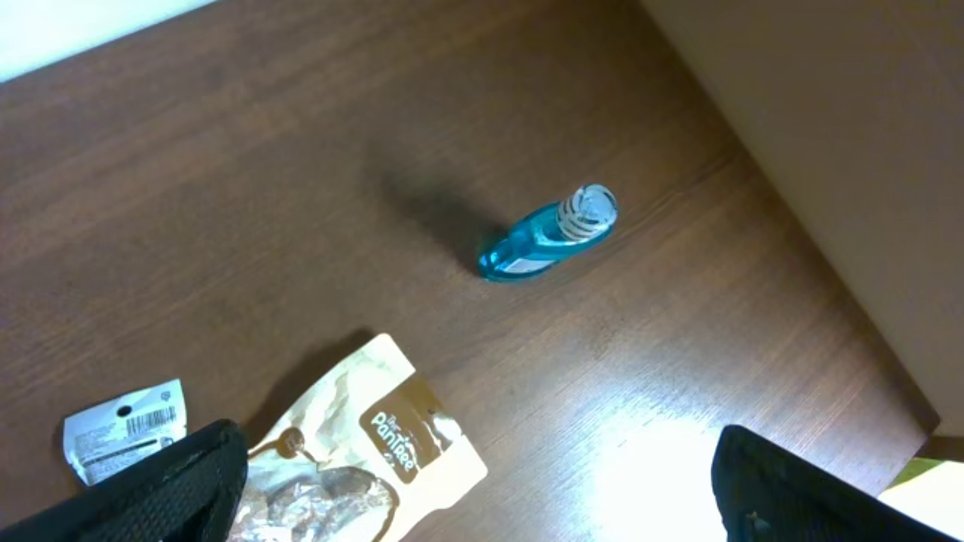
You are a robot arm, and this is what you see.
Query: Shove the blue bottle near column 570, row 225 toward the barcode: does it go left or right in this picture?
Result: left
Query: On a round trip from its current spot to the blue bottle near column 570, row 225 and back, does the gripper's return leg head left in the camera view?
Result: yes
Query: To keep the barcode in the shot while discarding one half, right or left, which half goes?
Result: right
Query: Would a small leftward step of the gripper, as seen by the wrist camera, shrink its side-to-side gap to the cream packet near column 363, row 461?
Result: yes
